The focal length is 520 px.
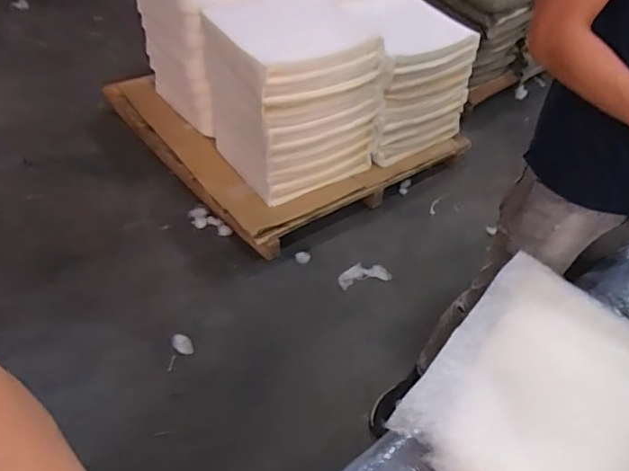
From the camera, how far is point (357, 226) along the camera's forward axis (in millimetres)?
1999

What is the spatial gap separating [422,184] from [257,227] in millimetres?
779

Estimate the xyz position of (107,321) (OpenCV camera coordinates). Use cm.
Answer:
(-62.5, 26.7, 167.7)

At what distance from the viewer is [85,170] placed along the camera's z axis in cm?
210.6

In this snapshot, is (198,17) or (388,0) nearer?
(198,17)

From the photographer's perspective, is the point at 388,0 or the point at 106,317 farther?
the point at 388,0

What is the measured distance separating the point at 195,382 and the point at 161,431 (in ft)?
0.545

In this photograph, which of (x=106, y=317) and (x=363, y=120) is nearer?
(x=106, y=317)

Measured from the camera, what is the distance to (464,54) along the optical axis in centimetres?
192.9

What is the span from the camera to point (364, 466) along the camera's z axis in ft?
2.316

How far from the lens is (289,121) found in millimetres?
1697

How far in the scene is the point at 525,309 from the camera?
2.652 feet

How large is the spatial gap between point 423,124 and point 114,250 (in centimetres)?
124.1

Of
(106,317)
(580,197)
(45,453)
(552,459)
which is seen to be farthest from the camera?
(106,317)

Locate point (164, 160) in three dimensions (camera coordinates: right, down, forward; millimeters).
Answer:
(-569, -288, 2118)

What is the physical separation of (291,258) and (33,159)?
3.538 ft

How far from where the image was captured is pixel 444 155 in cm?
220.6

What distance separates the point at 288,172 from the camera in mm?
1808

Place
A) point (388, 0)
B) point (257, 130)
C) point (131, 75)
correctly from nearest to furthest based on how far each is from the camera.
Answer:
1. point (257, 130)
2. point (388, 0)
3. point (131, 75)

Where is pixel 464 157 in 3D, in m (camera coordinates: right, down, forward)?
(0.667, -0.343, 2.230)

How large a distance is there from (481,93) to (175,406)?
6.693ft

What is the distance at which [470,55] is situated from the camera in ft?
6.374

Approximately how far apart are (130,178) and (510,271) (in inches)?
63.48
